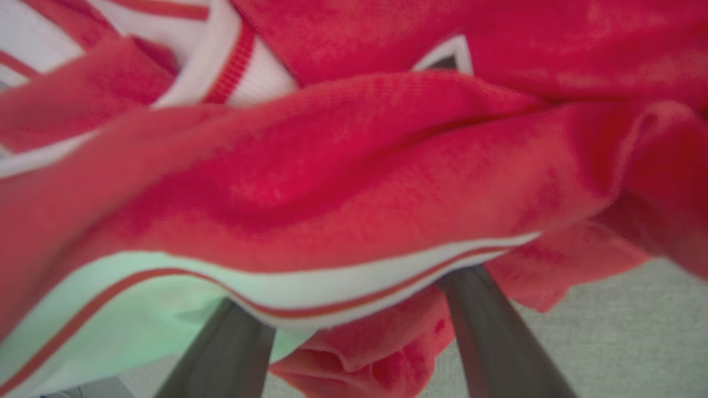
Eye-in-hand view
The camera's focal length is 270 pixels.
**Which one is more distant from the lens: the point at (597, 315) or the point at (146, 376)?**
point at (146, 376)

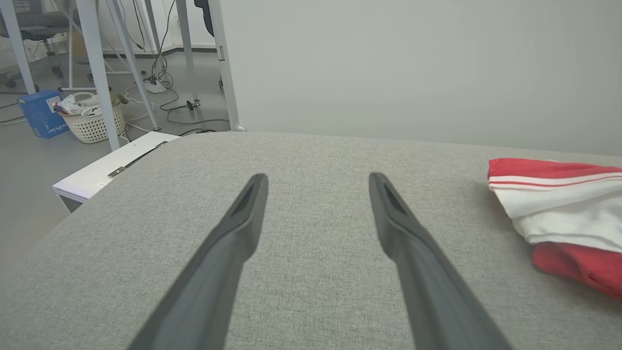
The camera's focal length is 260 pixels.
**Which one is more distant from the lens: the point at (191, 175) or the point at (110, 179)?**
point at (110, 179)

